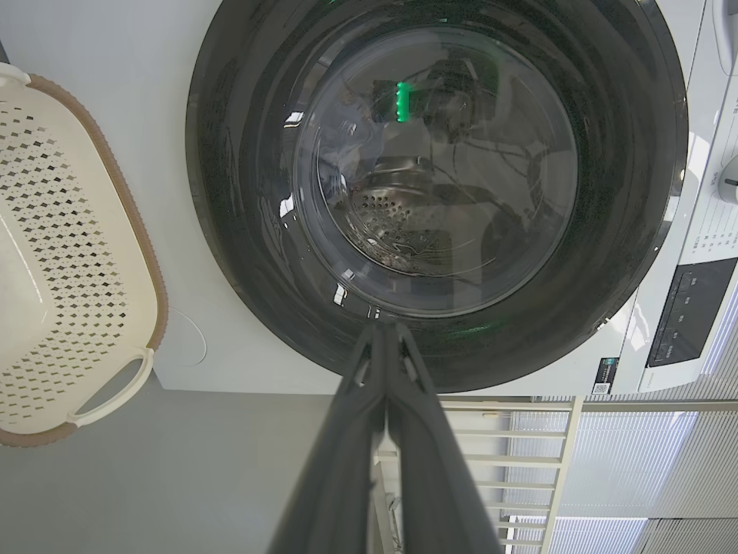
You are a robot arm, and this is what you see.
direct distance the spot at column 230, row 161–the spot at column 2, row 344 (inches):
12
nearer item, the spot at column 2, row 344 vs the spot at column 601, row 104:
spot at column 601, row 104
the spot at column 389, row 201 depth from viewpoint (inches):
16
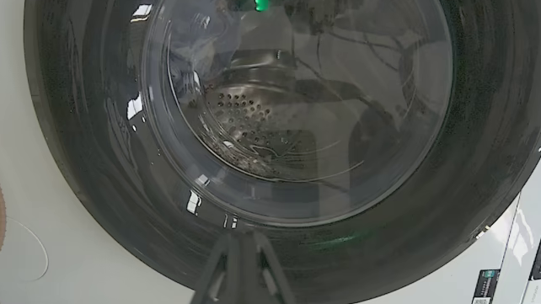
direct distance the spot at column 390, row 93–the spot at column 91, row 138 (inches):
11
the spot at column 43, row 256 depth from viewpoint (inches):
19
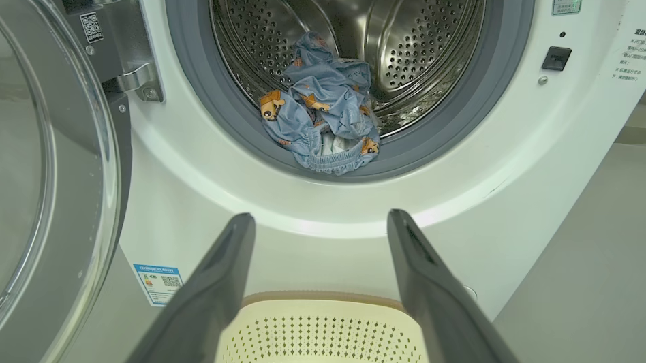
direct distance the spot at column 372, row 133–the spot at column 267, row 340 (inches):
13
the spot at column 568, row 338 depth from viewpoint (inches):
21
